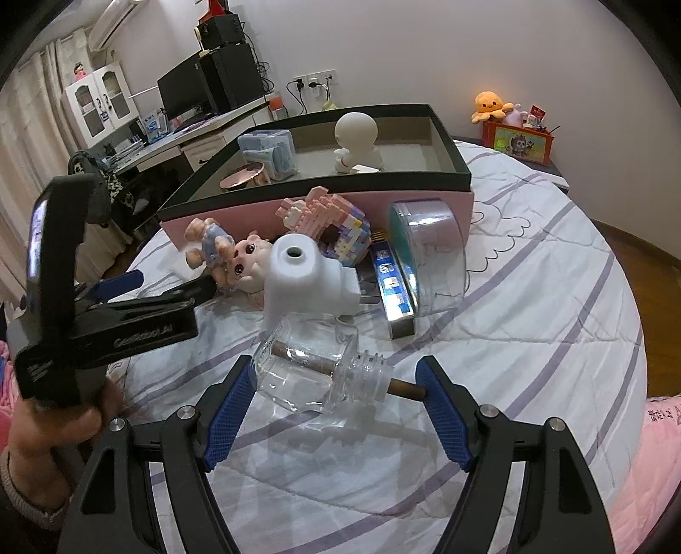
i need the depth for point [351, 483]
9.9 centimeters or so.

Range to point [247, 437]?
12.1 centimeters.

Identify the one closer to the camera: point [376, 392] or point [151, 193].
Point [376, 392] is nearer the lens.

Measure point [247, 437] to point [283, 333], straight line.
Roughly 6.6 centimeters.

I'd like the distance from the camera to point [359, 156].
Point [359, 156] sits about 24.3 centimeters away.

i need the depth for point [283, 333]
11.4 centimeters or so.

